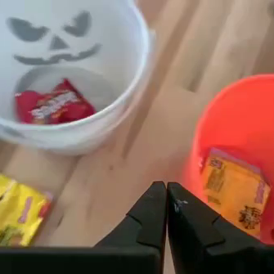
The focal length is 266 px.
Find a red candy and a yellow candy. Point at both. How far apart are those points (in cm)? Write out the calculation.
Red candy: pixel (55, 104), depth ≈ 26.9 cm
Yellow candy: pixel (233, 187), depth ≈ 27.6 cm
Offset in the image plane ≈ 20.2 cm
Depth offset = 27.6 - 26.9 = 0.7 cm
Distance = √(offset in the image plane² + depth offset²) = √(20.2² + 0.7²) = 20.2 cm
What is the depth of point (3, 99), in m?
0.251
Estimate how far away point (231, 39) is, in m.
0.358
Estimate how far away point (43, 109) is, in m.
0.267
